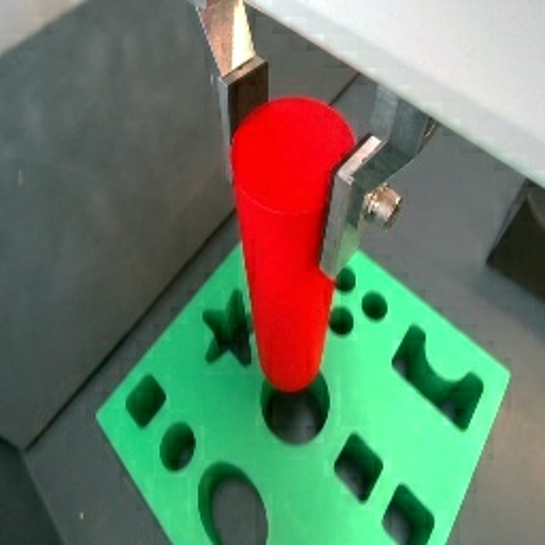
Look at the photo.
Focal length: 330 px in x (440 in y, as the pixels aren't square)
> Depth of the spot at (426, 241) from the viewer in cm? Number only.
36.4
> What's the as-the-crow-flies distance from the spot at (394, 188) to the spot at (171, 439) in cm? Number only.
31.7
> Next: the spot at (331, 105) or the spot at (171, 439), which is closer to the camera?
spot at (171, 439)
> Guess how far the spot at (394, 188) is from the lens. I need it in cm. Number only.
39.6
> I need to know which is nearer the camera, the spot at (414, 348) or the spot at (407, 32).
spot at (407, 32)
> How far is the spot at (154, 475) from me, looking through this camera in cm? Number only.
23.6
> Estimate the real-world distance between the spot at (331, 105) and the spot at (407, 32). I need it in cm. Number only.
42.9
